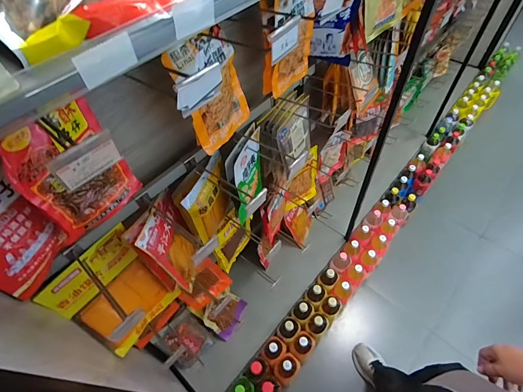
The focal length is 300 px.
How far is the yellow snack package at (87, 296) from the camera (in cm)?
70.0
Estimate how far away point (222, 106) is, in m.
0.59
